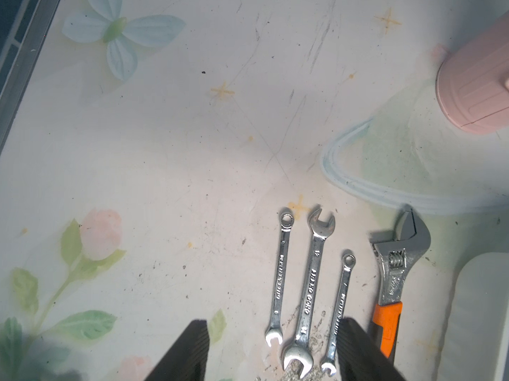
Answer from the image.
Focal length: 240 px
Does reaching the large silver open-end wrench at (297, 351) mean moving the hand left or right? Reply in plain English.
The lateral correction needed for the large silver open-end wrench at (297, 351) is to the right.

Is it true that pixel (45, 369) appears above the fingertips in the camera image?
No.

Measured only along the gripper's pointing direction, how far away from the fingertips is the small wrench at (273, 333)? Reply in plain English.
Ignoring sideways offset, the small wrench at (273, 333) is ahead of the fingertips along the approach axis by 8.2 centimetres.

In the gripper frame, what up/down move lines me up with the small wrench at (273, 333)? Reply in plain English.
The gripper's vertical error to the small wrench at (273, 333), expressed in its own frame, is 13.8 centimetres down.

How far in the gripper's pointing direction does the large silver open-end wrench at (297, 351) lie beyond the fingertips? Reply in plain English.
Looking down the gripper's axis, the fingertips are behind the large silver open-end wrench at (297, 351) by 7.3 centimetres.

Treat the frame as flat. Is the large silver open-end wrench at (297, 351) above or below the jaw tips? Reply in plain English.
In the frame, the large silver open-end wrench at (297, 351) is below the jaw tips.

